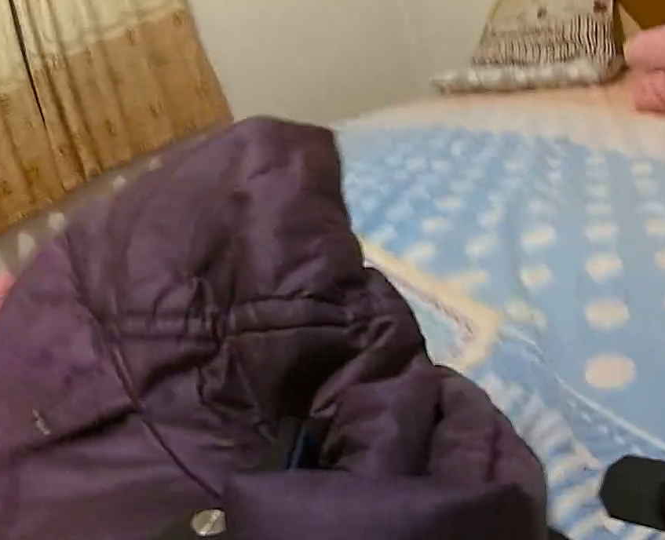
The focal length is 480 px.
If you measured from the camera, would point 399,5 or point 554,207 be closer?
Point 554,207.
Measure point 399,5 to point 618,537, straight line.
2360 mm.
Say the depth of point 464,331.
322 mm.
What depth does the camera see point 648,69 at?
706 mm.
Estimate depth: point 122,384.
171 mm.
